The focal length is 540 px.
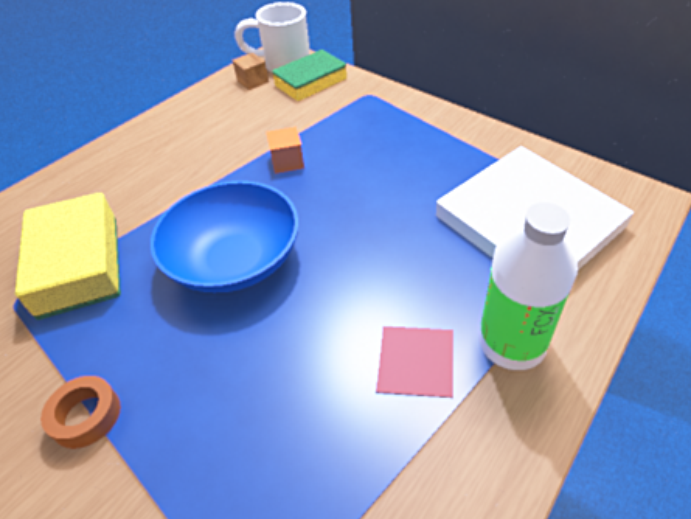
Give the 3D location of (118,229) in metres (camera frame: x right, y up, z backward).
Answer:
(-0.240, 0.034, -0.601)

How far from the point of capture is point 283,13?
0.782 metres

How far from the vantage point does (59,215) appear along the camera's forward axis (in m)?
0.558

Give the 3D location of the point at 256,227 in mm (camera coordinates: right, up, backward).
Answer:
(-91, 34, -577)

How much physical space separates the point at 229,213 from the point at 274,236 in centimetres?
5.9

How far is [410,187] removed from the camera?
611 millimetres

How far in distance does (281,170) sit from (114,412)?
0.311m

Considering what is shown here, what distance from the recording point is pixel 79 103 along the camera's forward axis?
7.096ft

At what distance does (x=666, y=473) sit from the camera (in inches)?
43.53

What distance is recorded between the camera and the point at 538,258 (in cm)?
36.5

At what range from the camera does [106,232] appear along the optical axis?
54.8cm

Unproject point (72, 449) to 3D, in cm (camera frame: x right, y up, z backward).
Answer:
(-20.7, -14.4, -44.7)

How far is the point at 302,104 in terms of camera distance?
73.7 centimetres

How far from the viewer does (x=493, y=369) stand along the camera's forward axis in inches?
18.08

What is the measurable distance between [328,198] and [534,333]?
11.31 inches

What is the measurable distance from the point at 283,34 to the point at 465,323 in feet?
1.608
